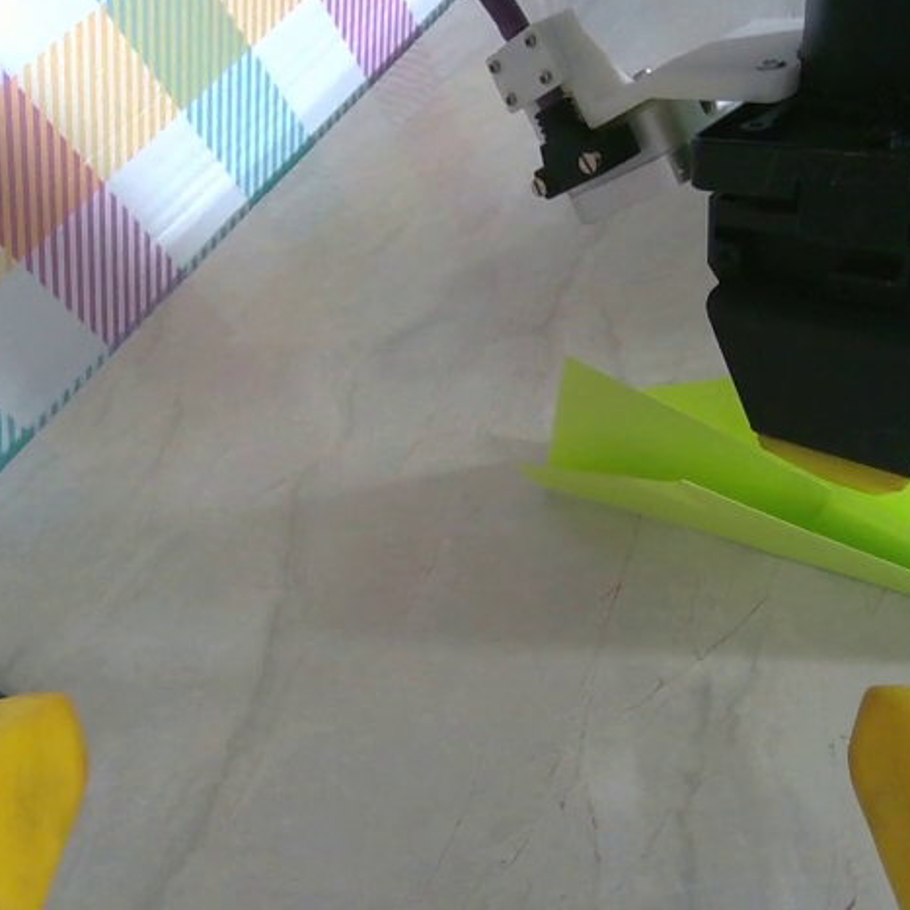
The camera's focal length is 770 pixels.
(1) I need the distance from the fingertips to the plane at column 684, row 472. Report lengths in cm.
Solution: Approximately 20.7 cm
